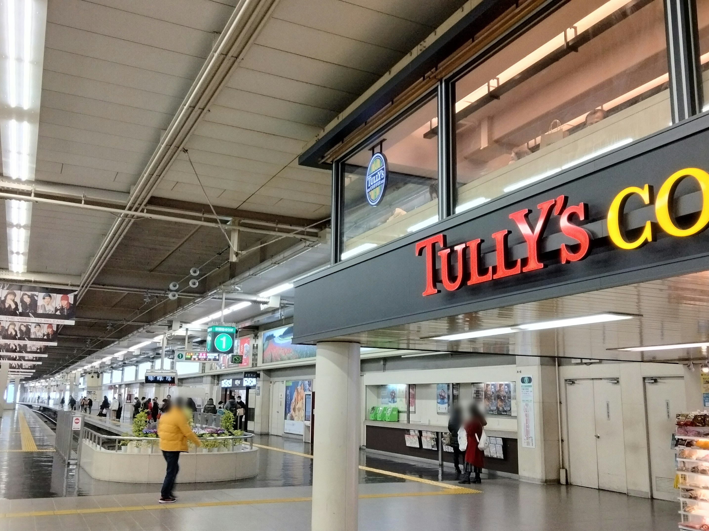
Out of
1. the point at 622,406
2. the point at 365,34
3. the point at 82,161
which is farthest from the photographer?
the point at 622,406

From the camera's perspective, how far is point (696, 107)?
133 inches

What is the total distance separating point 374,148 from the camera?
22.2 feet

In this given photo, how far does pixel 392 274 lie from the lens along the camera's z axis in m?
5.81

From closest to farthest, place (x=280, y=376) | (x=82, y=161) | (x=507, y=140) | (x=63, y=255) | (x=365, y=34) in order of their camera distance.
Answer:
(x=507, y=140)
(x=365, y=34)
(x=82, y=161)
(x=63, y=255)
(x=280, y=376)

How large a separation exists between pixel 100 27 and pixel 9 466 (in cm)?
1134

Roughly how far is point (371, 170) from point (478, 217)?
7.64 ft

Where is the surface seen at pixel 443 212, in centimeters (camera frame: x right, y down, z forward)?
(76, -46, 542)

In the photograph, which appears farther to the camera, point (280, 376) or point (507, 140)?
point (280, 376)

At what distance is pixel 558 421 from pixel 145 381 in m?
18.9

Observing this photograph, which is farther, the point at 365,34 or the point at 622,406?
the point at 622,406

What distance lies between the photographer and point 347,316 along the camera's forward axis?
6590mm

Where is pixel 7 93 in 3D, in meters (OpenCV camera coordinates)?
(-3.80, -1.88, 6.90)

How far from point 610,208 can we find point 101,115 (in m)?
6.35

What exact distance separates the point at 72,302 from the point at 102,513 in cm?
833

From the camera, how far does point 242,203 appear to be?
36.0 feet

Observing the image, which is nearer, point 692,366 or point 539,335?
point 539,335

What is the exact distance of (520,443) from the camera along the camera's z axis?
13.0 metres

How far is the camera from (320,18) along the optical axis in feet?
19.0

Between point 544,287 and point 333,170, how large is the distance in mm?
4077

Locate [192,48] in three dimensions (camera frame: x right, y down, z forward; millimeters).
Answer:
(-1627, -2183, 6325)

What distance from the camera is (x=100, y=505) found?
8992 millimetres

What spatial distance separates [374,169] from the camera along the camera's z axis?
22.1 feet
